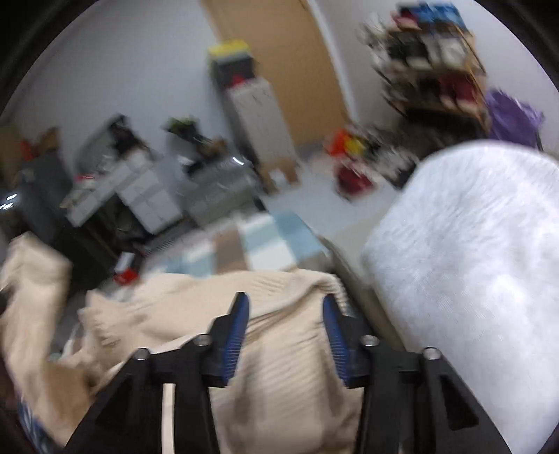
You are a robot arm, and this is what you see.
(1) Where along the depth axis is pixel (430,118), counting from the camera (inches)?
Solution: 29.6 in.
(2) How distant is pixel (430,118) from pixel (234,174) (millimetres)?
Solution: 1086 mm.
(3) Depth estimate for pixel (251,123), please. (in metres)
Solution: 1.116 m.
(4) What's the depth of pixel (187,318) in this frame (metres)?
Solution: 0.184 m.
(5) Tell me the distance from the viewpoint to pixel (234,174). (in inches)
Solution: 42.9 in.
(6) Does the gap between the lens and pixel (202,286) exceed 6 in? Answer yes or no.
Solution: Yes.
